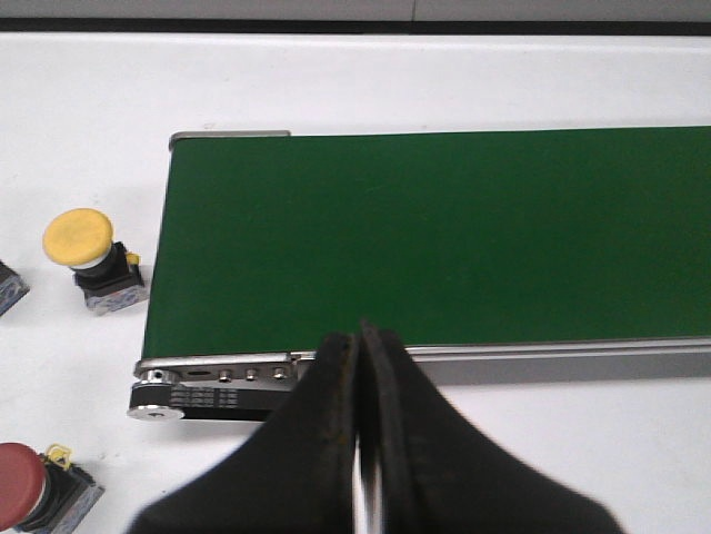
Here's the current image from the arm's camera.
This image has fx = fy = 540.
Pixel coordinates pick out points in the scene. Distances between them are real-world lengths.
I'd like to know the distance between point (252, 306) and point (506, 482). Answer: 25.0 cm
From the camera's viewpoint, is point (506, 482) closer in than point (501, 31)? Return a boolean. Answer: true
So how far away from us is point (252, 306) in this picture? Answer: 30.2 cm
